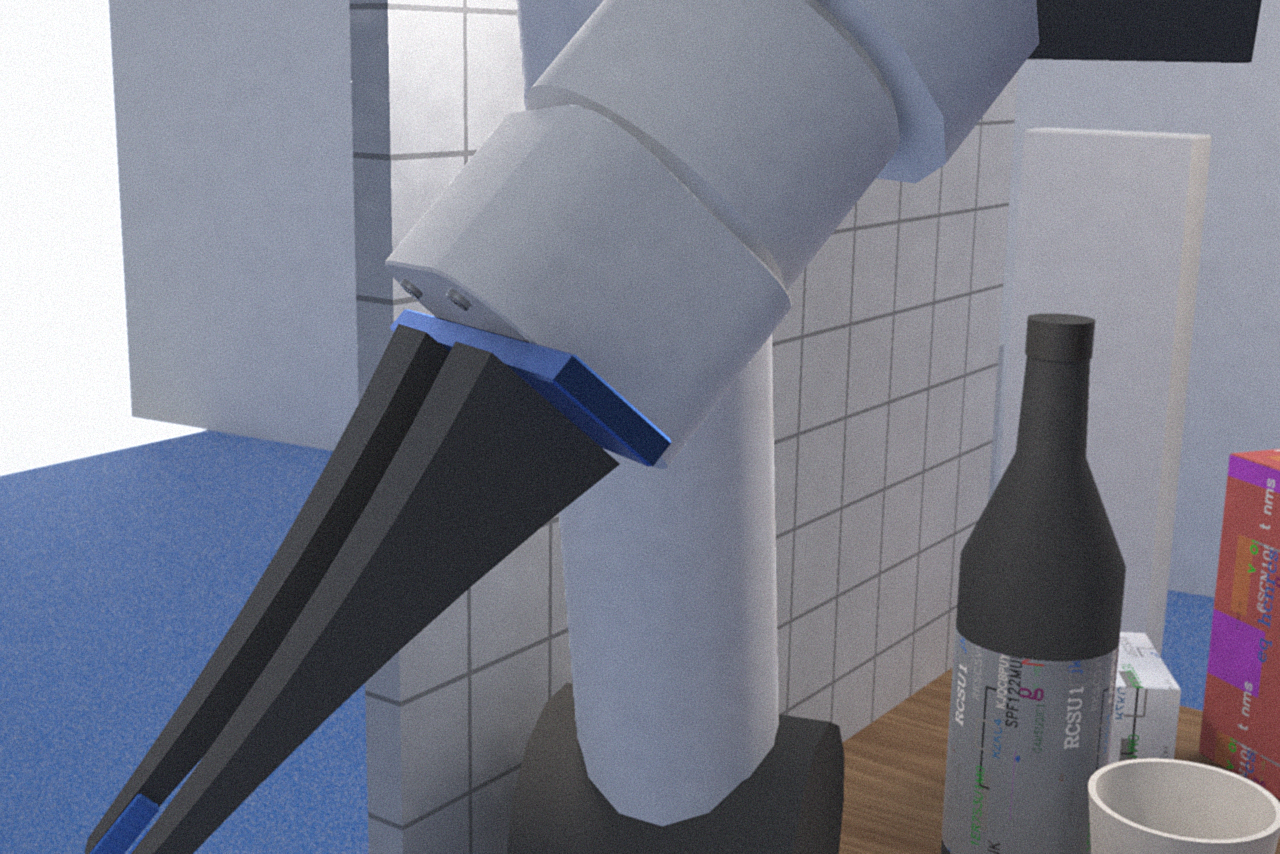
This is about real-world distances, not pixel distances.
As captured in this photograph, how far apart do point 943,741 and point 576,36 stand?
30.24 inches

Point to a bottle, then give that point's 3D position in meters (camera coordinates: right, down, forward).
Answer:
[1036, 625], at (0.179, 0.090, 0.724)

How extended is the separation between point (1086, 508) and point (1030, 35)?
0.45 metres

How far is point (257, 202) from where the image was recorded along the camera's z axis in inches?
207.90

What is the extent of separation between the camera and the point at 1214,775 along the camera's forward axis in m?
0.73

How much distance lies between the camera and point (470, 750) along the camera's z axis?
694mm

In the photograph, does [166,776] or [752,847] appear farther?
[752,847]

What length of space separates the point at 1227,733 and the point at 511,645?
49.3 cm

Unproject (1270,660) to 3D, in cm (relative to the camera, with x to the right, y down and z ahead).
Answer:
(36.5, 13.5, 92.7)

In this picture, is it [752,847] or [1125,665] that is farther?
[1125,665]

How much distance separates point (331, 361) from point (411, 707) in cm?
470.2

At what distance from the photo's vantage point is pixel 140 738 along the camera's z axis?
3.09 m

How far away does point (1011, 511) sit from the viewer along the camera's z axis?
73.3 centimetres

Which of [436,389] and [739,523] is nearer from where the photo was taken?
[436,389]

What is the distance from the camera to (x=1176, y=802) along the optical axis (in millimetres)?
736

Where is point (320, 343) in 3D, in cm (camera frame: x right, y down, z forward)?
(-105.1, -27.5, 526.6)

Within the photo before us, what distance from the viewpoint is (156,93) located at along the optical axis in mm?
5403

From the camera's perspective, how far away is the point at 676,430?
0.30 m
